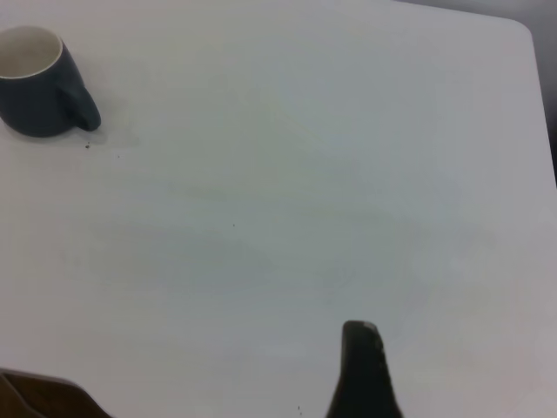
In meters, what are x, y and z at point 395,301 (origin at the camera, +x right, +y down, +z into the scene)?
(0.116, 0.084, 0.504)

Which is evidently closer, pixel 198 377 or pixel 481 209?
pixel 198 377

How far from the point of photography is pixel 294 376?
463mm

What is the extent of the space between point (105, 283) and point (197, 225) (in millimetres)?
102

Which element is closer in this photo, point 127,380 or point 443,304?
point 127,380

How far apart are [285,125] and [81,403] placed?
353mm

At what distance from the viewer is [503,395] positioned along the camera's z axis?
1.525 ft

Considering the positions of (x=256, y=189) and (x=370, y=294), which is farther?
(x=256, y=189)

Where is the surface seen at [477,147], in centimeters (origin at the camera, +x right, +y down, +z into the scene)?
(23.2, -7.5, 60.9)

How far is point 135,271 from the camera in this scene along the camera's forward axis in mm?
505

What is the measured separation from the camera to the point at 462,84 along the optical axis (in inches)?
25.97

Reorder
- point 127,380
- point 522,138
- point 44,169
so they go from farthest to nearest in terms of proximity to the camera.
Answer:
point 522,138 → point 44,169 → point 127,380

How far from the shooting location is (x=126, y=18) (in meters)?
0.687

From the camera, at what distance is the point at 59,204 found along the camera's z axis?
1.766 ft

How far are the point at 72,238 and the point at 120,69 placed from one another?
0.760 feet

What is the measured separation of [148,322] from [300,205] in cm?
19.3

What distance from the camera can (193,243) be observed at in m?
0.524

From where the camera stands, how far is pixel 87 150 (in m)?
0.575

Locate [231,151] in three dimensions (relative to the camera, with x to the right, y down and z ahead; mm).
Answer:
(-47, -69, 586)

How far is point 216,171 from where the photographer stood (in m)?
0.571

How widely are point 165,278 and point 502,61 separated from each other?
506 mm

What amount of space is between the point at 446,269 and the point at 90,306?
1.116 feet

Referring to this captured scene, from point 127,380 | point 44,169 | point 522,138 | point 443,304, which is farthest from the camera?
point 522,138
